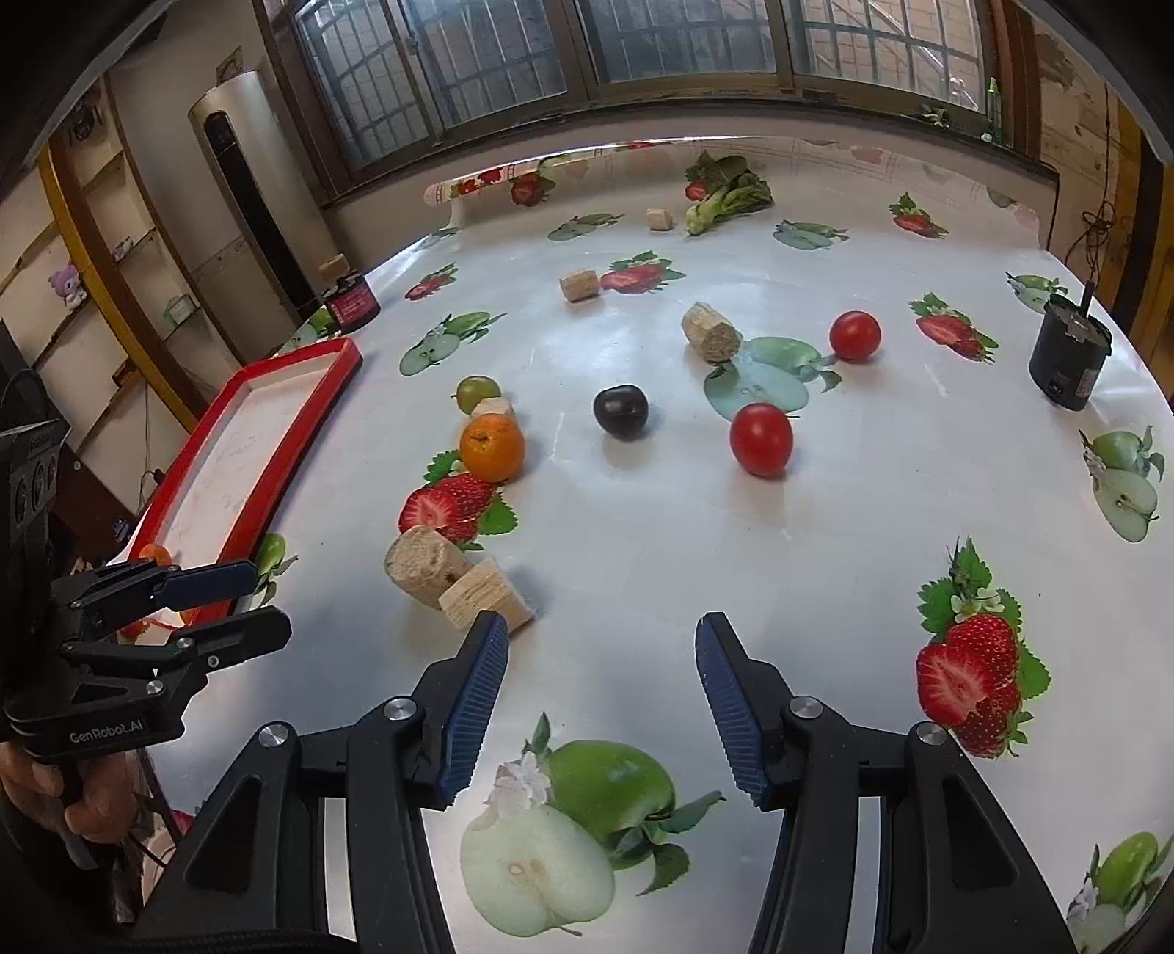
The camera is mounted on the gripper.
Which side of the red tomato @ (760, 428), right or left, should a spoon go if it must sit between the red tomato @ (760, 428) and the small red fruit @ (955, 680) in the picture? Right
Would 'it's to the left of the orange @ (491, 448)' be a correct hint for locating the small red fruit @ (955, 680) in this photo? No
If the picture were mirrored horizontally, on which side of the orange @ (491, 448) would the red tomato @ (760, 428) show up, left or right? Left
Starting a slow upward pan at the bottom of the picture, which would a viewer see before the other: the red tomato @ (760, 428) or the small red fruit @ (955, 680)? The small red fruit
